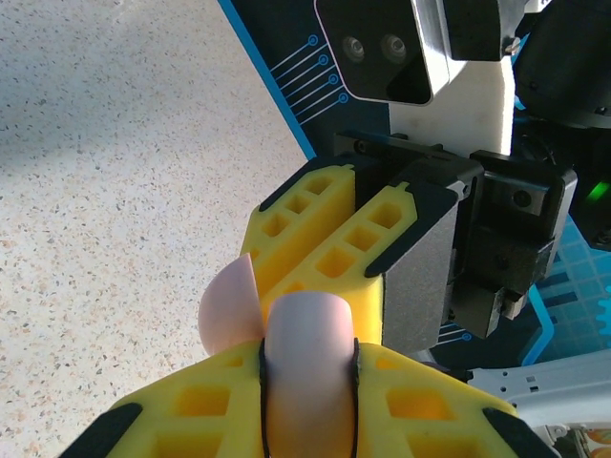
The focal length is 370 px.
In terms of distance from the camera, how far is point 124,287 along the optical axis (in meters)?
0.285

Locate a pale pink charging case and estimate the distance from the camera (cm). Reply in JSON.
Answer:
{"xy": [305, 348], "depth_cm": 7.5}

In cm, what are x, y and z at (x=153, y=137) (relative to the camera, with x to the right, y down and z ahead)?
(-15.2, -9.0, 36.9)

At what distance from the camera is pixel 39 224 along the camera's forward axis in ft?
0.824

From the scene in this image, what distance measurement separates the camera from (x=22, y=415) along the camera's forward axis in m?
0.206

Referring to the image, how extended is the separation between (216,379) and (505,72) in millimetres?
127

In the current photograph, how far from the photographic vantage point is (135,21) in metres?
0.410

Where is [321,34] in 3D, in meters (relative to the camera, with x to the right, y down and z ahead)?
(0.027, -0.331, 0.632)

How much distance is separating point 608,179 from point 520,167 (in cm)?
10.6

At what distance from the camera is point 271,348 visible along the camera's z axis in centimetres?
7.8

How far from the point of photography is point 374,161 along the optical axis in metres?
0.146

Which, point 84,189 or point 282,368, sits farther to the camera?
point 84,189

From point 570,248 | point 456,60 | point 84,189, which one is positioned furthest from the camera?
point 570,248

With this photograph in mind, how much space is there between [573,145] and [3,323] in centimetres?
32.9

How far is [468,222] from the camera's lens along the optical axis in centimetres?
13.3

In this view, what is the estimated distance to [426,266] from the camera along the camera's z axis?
0.368 ft

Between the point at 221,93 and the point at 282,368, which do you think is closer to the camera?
the point at 282,368

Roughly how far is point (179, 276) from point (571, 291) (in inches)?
26.48
